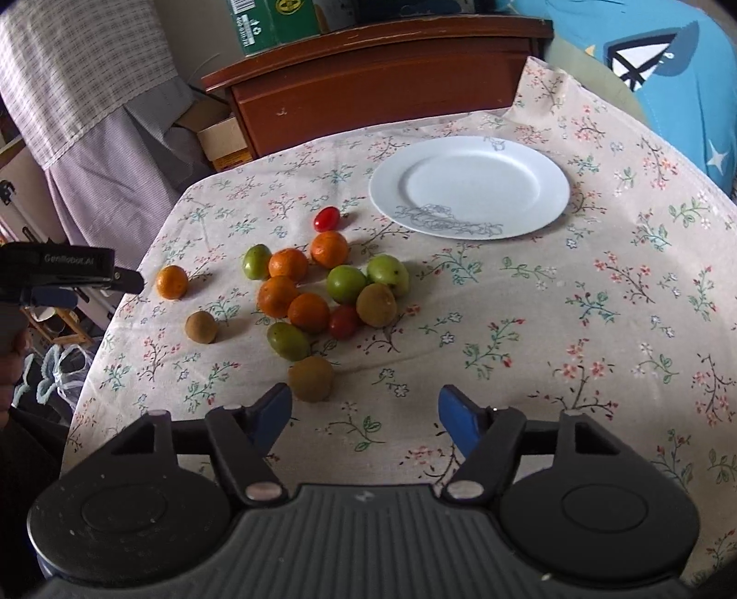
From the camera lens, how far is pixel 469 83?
1.286ft

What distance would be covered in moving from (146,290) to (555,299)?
407 mm

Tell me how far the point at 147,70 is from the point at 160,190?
264 millimetres

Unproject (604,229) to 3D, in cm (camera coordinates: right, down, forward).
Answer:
(21.6, -7.2, 24.7)

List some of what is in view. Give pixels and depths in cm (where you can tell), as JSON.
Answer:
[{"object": "floral tablecloth", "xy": [553, 323], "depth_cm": 20.9}, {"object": "empty white plate", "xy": [470, 187], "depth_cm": 32.3}, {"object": "dark wooden cabinet", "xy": [383, 79], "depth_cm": 39.6}, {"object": "brown fruit", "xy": [201, 326], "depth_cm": 25.2}, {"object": "blue cushion", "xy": [668, 79]}]

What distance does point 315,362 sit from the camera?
20.6 centimetres

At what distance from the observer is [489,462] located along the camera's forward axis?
66 mm

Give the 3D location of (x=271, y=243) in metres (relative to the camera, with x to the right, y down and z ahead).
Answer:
(-0.095, -0.067, 0.338)

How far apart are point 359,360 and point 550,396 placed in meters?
0.12

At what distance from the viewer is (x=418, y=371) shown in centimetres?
21.1

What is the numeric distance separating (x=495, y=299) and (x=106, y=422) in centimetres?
33.9

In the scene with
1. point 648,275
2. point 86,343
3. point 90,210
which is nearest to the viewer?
point 648,275

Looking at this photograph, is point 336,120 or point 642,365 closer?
point 642,365

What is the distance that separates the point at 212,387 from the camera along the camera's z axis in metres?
0.23

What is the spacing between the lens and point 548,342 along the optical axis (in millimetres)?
201

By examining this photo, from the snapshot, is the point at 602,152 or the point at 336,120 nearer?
the point at 602,152

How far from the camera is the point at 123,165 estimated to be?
497mm

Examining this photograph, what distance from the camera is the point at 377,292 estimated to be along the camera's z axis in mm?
229
